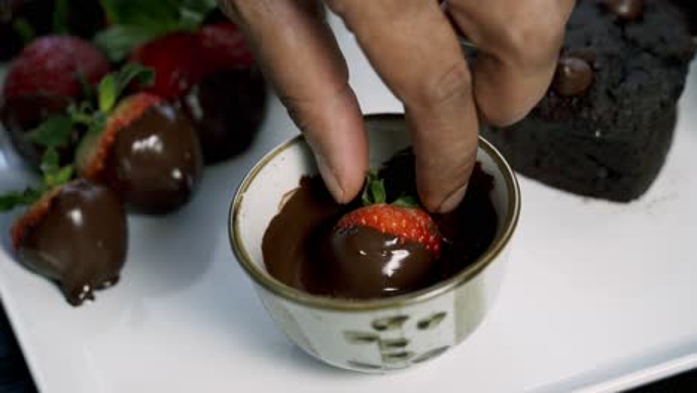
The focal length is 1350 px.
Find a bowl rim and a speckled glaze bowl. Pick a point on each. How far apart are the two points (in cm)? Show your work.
Bowl rim: pixel (383, 301), depth ~ 33.4 cm
Speckled glaze bowl: pixel (376, 317), depth ~ 33.7 cm
Gap across the image ~ 0.5 cm
Depth gap = 33.7 - 33.4 = 0.3 cm
Distance = sqrt(gap across the image**2 + depth gap**2) = sqrt(0.5**2 + 0.3**2) = 0.6 cm
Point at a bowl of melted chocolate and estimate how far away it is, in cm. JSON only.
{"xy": [373, 252], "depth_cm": 35.3}
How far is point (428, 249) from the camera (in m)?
0.360
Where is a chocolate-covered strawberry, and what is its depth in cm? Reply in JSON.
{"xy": [225, 93], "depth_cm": 45.2}
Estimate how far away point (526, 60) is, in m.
0.322
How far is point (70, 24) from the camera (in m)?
0.508
